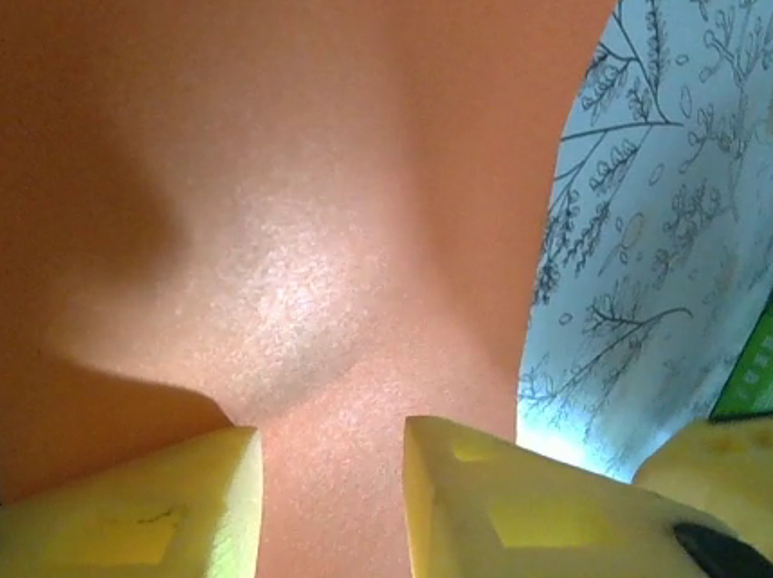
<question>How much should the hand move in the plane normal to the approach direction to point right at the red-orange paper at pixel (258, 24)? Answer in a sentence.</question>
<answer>The move is 0.008 m to the left and 0.056 m up.</answer>
